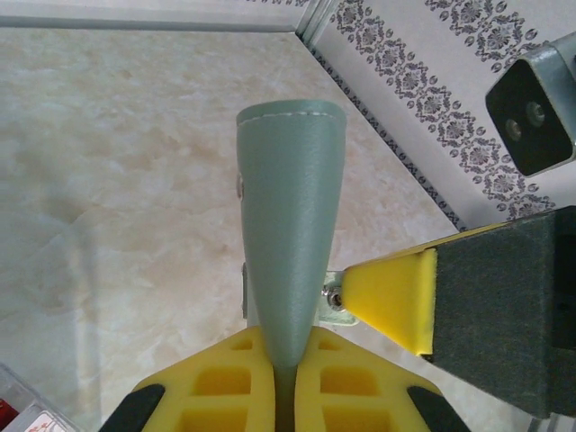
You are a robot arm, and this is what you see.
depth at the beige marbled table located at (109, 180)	13.9 in
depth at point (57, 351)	10.2 in
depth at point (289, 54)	25.1 in
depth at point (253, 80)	21.5 in
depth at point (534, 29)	19.3 in
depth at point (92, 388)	10.2 in
